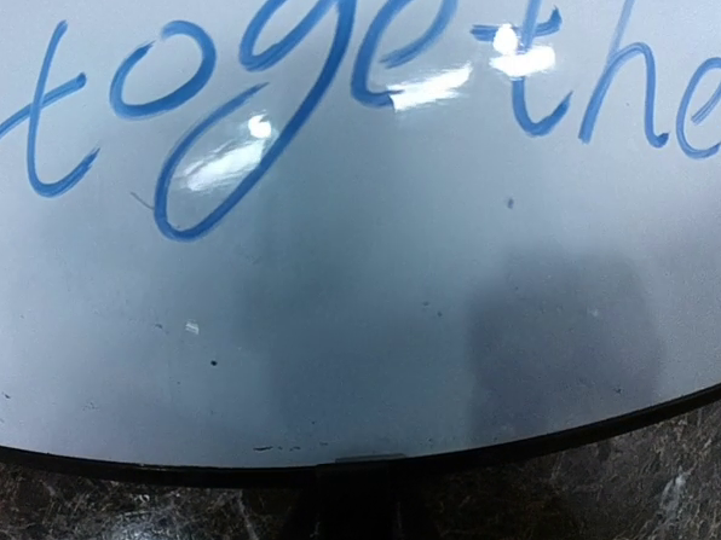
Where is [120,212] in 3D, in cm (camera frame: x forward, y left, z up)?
(9.1, 6.0, 1.5)

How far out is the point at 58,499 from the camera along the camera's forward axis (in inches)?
3.48

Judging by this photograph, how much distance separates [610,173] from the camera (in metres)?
0.09

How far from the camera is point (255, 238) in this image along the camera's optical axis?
9.2 cm

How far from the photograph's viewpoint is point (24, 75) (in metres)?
0.09

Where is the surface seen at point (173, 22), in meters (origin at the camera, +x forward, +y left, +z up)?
(0.089, 0.050, 0.066)

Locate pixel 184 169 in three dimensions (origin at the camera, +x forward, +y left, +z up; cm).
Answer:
(9.1, 4.2, 2.4)

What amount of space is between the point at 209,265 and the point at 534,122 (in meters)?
0.08

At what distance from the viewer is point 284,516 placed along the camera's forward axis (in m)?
0.09

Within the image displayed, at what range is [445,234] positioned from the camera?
0.09 m

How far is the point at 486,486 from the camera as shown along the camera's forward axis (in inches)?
3.85

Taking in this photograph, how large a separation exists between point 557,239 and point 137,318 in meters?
0.10

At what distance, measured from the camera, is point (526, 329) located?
0.09 m

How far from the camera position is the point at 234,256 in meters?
0.09

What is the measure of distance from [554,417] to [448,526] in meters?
0.04

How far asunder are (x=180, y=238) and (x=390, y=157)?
0.171ft

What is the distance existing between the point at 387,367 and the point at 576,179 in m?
0.06

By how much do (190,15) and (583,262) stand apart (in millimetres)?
119
